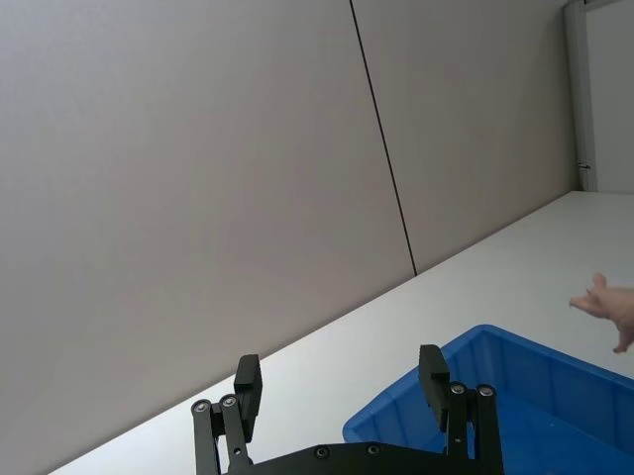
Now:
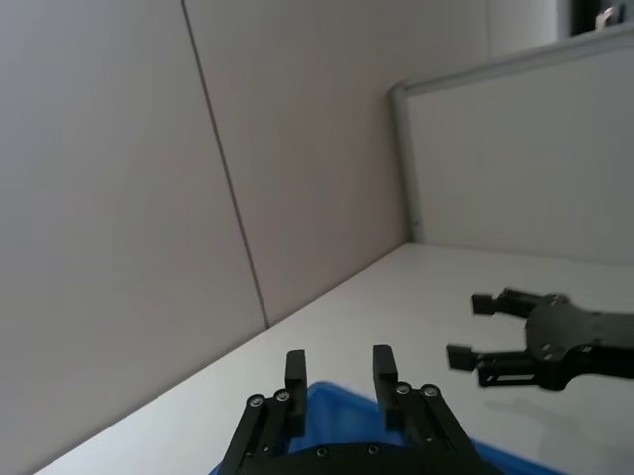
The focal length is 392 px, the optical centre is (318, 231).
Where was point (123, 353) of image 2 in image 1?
[289, 288]
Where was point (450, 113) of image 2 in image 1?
out of view
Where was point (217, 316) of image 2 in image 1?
[368, 260]
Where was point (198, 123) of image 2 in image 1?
[350, 70]
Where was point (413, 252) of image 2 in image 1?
[580, 201]
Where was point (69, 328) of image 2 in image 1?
[247, 262]
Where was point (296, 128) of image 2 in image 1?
[448, 66]
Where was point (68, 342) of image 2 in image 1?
[247, 275]
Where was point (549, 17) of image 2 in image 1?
out of view
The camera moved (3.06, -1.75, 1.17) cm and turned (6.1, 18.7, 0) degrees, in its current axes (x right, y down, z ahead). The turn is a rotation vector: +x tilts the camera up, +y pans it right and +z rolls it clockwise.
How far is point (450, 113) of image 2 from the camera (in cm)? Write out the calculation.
In image 1: out of view, so can't triangulate
Depth ≈ 72.0 cm
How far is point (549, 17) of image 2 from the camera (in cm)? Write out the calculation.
In image 1: out of view, so can't triangulate
Depth ≈ 137.4 cm
